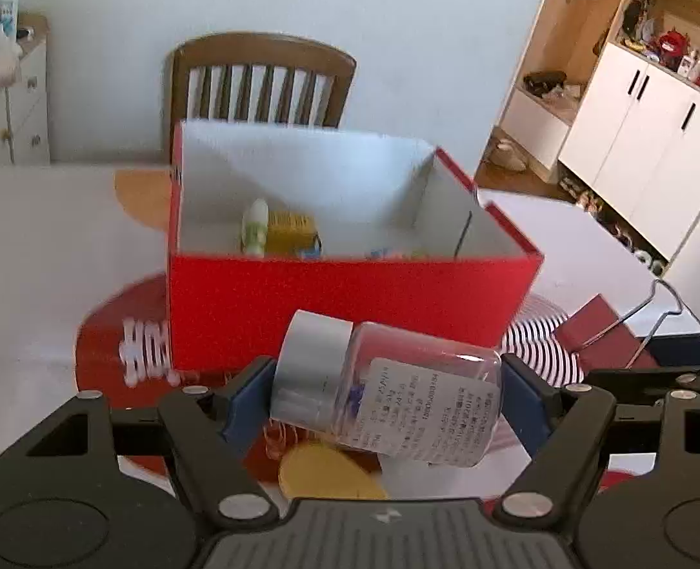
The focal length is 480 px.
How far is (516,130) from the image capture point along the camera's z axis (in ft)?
9.63

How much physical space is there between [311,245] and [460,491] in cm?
26.0

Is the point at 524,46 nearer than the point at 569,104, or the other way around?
the point at 524,46

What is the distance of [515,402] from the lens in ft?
0.40

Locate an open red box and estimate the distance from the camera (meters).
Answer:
(353,297), 0.318 meters

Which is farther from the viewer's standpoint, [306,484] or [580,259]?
[580,259]

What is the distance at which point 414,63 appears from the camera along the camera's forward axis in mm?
1185

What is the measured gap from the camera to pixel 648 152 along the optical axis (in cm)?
200.8

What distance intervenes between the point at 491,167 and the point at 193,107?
2.07m

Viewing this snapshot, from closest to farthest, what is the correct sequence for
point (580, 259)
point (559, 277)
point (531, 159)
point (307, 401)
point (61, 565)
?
1. point (61, 565)
2. point (307, 401)
3. point (559, 277)
4. point (580, 259)
5. point (531, 159)

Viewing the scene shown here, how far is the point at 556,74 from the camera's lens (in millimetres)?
2776

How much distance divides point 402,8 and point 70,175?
3.071 ft

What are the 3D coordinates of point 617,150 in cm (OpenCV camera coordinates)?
(140.8, -69.5, 220.2)

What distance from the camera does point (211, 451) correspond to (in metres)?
0.08

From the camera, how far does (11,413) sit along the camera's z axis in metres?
0.27

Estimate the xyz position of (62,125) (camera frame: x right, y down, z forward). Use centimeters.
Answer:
(-72.5, -37.7, 100.0)

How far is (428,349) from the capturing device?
5.45 inches

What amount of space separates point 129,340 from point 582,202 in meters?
2.69

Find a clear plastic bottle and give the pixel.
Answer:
(392, 393)
